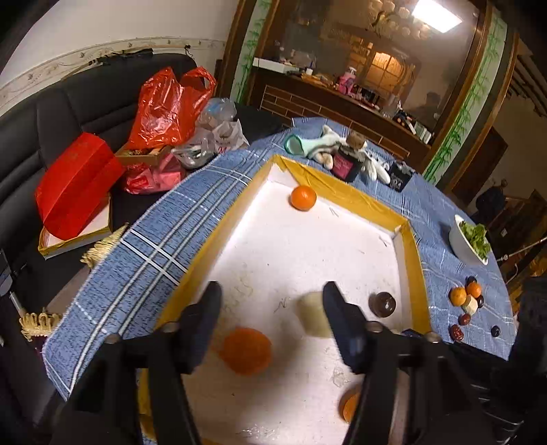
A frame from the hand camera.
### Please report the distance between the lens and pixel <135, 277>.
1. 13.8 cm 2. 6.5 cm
1

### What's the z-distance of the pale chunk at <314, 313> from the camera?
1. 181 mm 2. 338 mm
1

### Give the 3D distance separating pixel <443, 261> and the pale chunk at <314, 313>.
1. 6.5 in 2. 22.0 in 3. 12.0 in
3

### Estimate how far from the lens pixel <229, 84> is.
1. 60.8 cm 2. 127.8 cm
2

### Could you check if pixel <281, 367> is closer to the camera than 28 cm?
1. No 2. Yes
2

